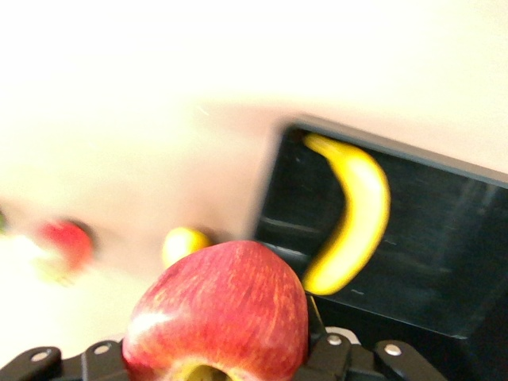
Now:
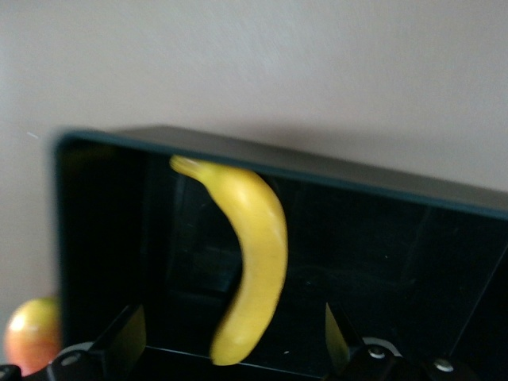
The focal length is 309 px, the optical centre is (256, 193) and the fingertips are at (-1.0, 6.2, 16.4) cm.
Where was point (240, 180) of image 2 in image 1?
[359, 156]
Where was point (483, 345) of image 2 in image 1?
out of view
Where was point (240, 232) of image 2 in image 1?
[352, 195]
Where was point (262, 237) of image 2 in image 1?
[369, 201]
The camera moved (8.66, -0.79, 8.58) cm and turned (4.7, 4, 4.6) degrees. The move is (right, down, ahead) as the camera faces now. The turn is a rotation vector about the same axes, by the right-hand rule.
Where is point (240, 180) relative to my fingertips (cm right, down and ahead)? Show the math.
Match in image 1: (359, 156)
Lens distortion: small
Without the rotation = (359, 156) rotated by (-4.7, -4, -4.6) degrees = (333, 175)
Parallax in x = 333 - 240 = 93 px
Pixels from centre = 333 - 256 = 77 px
Depth = (focal length * move right - pixels from centre * move ahead) / parallax = (309 * 8.66 - 77 * 8.58) / 93 = (2675.94 - 660.66) / 93 = 2015.28 / 93 = 21.7 cm
Right of the camera = (x - centre x) * depth / focal length = (240 - 256) * 21.7 / 309 = -1.1 cm
Down from the camera = (y - centre y) * depth / focal length = (180 - 193) * 21.7 / 309 = -0.9 cm
From the fingertips = (right, down, depth) - fingertips = (-1.1, -0.9, 21.7) - (-1.0, 6.2, 16.4) = (-0.1, -7.1, 5.3) cm
Between the fingers? no
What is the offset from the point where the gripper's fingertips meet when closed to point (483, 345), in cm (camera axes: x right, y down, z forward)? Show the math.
Match in image 1: out of view, so can't triangulate
Depth by eye ~ 26.3 cm
Right of the camera ~ 19.6 cm
Down from the camera ~ 13.1 cm
From the fingertips = (right, down, depth) - fingertips = (19.6, 13.1, 26.3) - (-1.0, 6.2, 16.4) = (20.6, 6.9, 9.9) cm
Between the fingers? no
